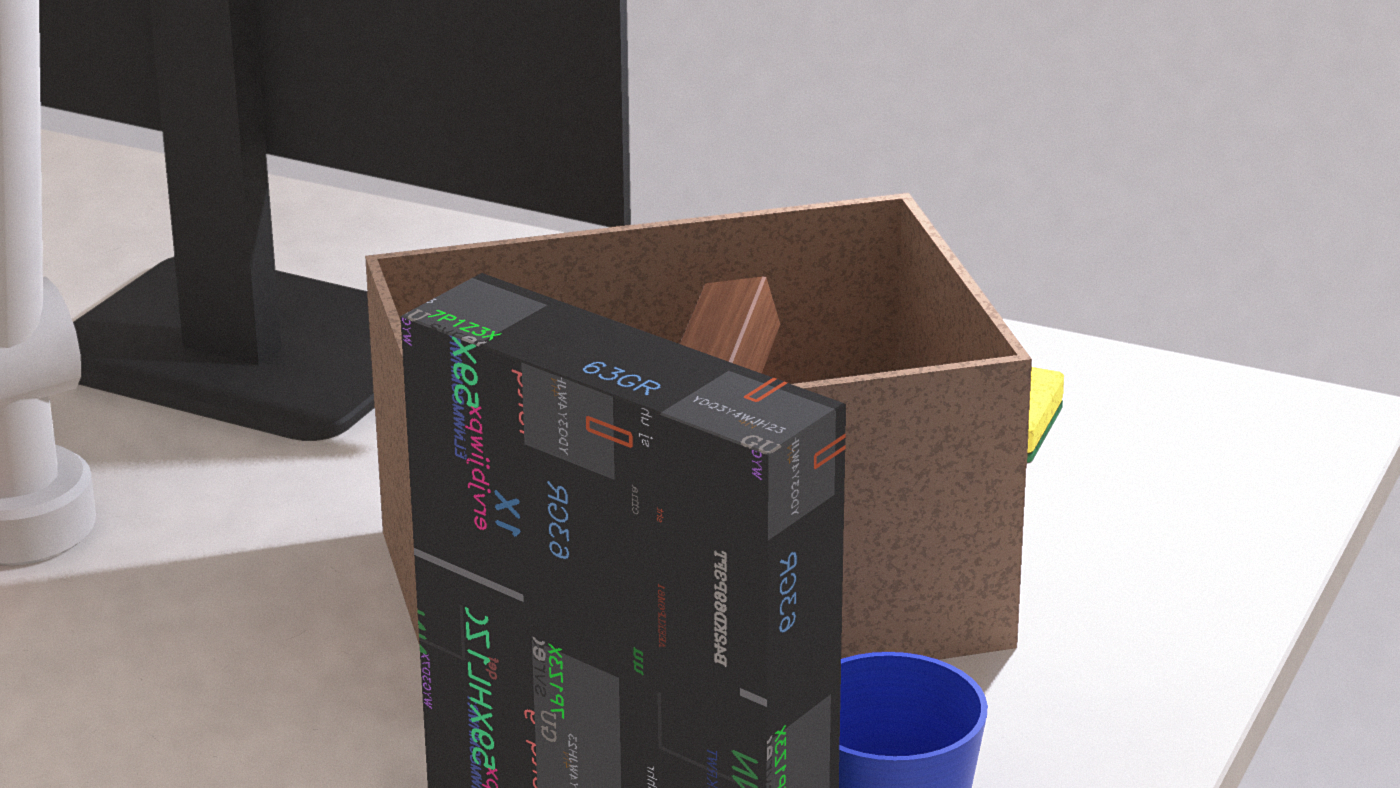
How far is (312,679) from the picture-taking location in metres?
1.598

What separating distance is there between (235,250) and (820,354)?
0.364 m

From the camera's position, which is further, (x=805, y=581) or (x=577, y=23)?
(x=577, y=23)

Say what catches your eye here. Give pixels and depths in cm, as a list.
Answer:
- monitor (335, 105): 179.7 cm

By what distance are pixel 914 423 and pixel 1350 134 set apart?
287.8cm

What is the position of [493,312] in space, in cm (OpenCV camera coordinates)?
(-9.0, -3.5, 135.5)

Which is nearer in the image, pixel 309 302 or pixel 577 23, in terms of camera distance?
pixel 577 23

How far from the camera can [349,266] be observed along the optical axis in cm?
201.7

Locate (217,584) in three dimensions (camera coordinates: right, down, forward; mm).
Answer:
(-259, 102, 1679)

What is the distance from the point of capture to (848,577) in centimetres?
157.3

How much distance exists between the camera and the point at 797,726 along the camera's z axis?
133.0cm

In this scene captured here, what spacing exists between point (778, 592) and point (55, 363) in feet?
1.777

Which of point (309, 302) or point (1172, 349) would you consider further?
point (1172, 349)

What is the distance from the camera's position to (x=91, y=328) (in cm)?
192.1

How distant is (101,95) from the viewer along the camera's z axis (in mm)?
1875

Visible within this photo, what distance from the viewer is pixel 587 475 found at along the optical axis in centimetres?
131.8

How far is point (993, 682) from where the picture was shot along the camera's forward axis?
159.3 cm

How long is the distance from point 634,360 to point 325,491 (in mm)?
490
